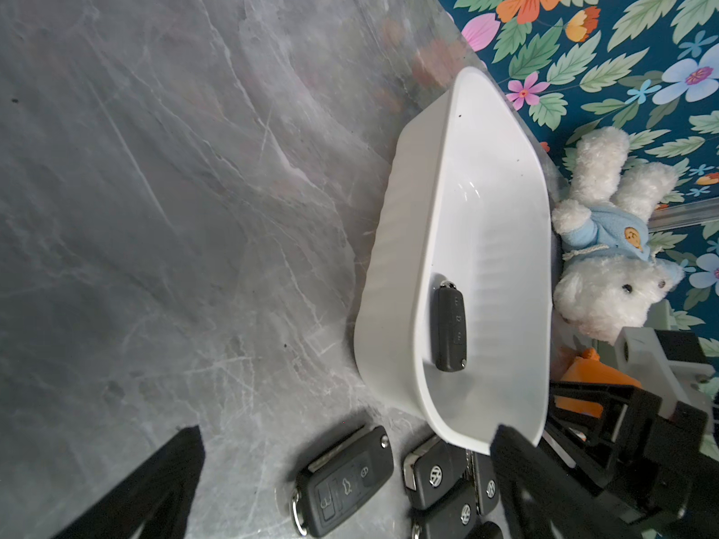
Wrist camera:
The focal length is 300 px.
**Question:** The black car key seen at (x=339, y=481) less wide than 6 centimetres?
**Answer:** Yes.

